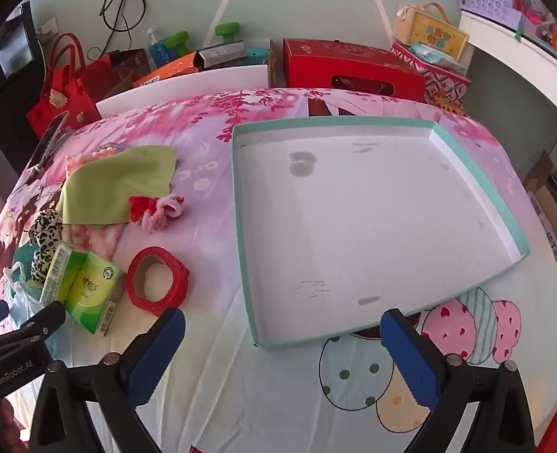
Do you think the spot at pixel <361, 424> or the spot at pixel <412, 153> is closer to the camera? the spot at pixel <361, 424>
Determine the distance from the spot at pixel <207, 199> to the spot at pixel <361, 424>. 23 cm
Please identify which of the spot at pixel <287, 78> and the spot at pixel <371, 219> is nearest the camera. the spot at pixel <371, 219>
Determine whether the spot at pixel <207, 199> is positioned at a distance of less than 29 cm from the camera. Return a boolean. true
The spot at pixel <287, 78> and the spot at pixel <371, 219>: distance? 40 cm
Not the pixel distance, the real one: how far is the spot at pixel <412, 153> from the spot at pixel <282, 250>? 22 cm
